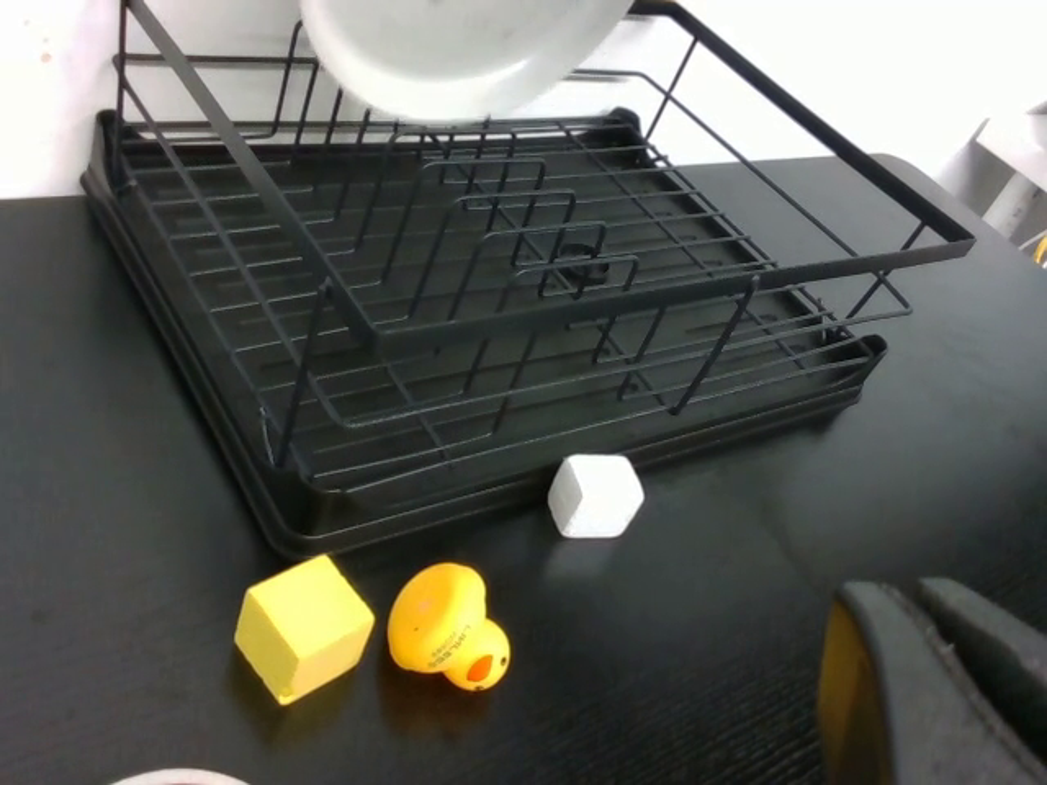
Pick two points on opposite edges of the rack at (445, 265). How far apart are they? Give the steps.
True size: about 46.0 cm
Opposite edges: (131, 277), (892, 280)
Size in pixels = sqrt((892 - 131)^2 + (280 - 277)^2) = 761 px
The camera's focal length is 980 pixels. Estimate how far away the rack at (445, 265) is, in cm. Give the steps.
Depth = focal length * true size / size in pixels = 980 * 46.0 / 761 = 59.2 cm
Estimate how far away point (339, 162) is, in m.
0.68
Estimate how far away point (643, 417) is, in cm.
58.0
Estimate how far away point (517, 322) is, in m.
0.40
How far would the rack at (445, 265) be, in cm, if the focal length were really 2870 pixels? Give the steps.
Depth = focal length * true size / size in pixels = 2870 * 46.0 / 761 = 173.5 cm
